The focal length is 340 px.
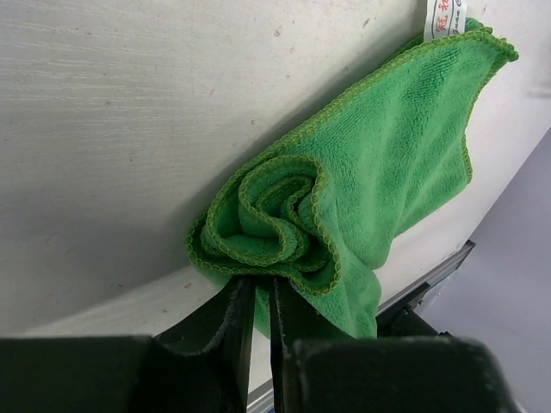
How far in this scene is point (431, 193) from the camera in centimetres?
23.9

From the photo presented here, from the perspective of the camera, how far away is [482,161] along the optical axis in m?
0.369

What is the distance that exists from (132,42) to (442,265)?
63.7 cm

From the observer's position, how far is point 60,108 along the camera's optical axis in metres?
0.080

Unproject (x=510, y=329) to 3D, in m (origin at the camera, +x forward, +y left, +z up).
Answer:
(0.680, -0.472, -0.246)

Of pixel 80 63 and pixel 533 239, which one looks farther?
pixel 533 239

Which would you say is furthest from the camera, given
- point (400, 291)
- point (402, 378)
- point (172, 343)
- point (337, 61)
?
point (400, 291)

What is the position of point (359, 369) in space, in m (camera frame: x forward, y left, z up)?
(0.032, -0.007, -0.015)

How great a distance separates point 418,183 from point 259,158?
13.0 centimetres

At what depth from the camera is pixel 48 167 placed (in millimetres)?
86

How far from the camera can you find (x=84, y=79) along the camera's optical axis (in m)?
0.080

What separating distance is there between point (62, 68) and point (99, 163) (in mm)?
27

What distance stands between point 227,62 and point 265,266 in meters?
0.071

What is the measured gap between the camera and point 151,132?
9.9cm

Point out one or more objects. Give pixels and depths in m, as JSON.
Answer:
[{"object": "bright green towel", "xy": [379, 172], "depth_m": 0.177}, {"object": "loose roll", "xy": [267, 219], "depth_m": 0.125}]

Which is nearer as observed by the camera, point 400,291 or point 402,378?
point 402,378

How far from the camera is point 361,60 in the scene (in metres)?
0.141

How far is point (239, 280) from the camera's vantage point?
117 mm
